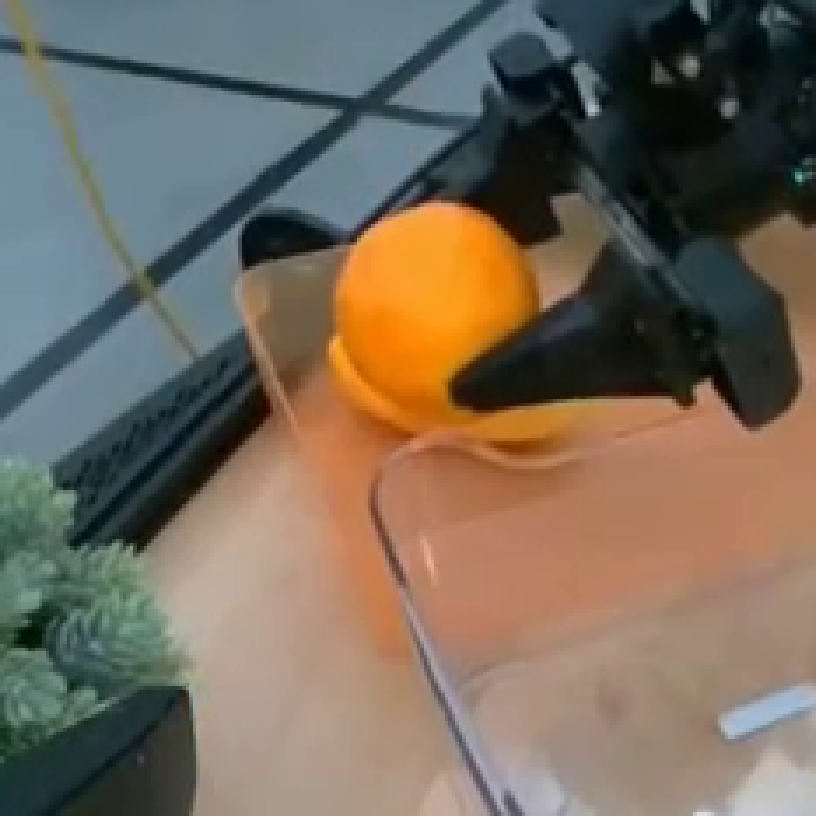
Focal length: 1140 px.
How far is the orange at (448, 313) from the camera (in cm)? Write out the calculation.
Real span ~ 7.3 cm
Edges: (448, 204), (448, 425)
Apparent span = 425 - 204 = 221 px
Distance = focal length * real span / apparent span = 1140 * 7.3 / 221 = 37.7 cm
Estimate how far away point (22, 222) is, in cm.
234.9
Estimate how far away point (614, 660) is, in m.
0.407
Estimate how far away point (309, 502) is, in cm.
47.5
